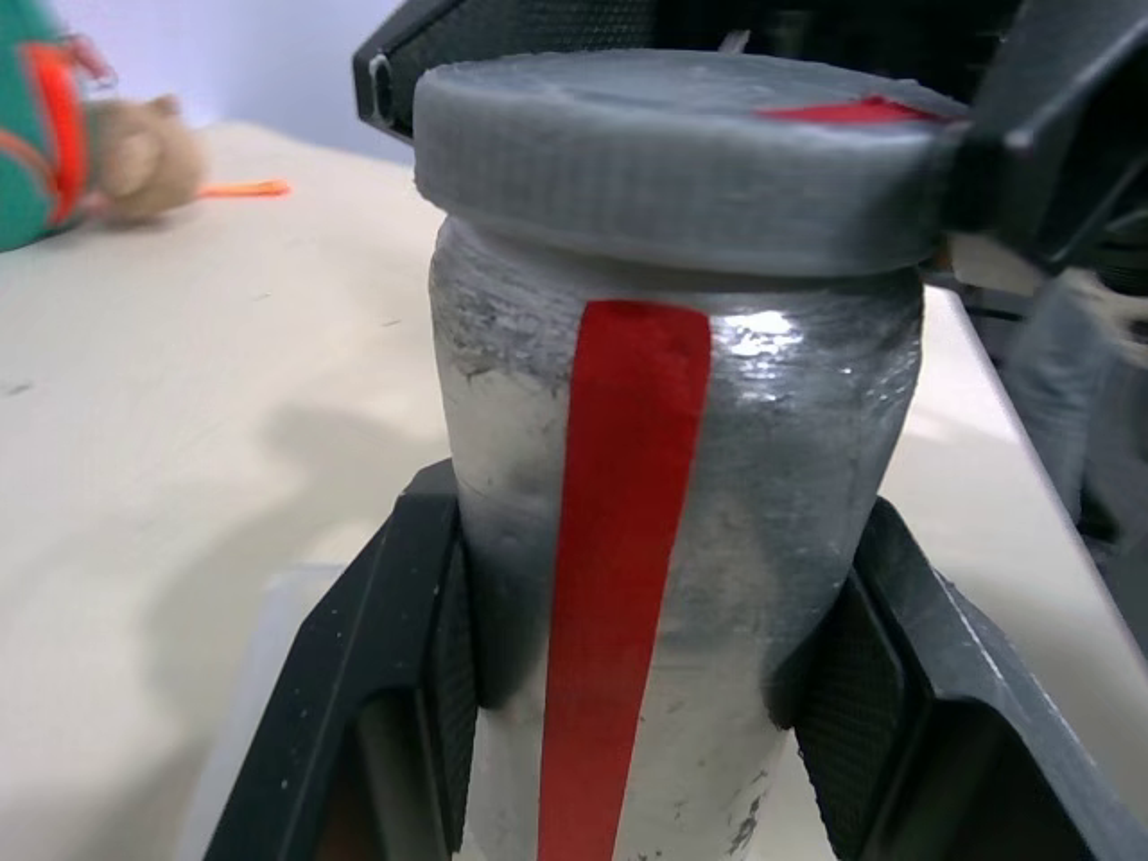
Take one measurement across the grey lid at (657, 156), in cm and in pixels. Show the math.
Actual size ≈ 4.2 cm
Edge pixels: (414, 138), (937, 178)
Size in pixels = √((937 - 414)² + (178 - 138)²) = 525 px
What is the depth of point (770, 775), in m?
0.088
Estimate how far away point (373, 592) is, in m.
0.065
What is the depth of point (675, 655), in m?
0.065
